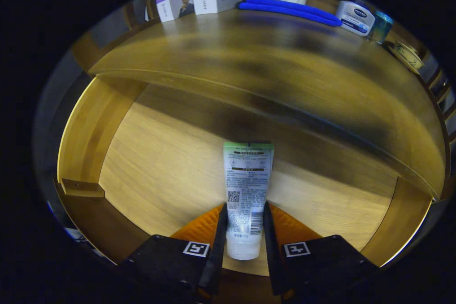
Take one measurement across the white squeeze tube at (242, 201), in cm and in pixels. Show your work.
Real size ≈ 3.5 cm
Edge pixels: (226, 201), (266, 201)
Size in pixels = 266 − 226 = 40 px
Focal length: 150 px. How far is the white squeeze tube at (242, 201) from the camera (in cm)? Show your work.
Distance = focal length × real size / size in pixels = 150 × 3.5 / 40 = 13.1 cm
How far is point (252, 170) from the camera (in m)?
0.120
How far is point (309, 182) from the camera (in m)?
0.158
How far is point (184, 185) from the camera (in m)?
0.160
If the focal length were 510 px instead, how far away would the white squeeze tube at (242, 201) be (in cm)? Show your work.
Distance = focal length × real size / size in pixels = 510 × 3.5 / 40 = 44.6 cm
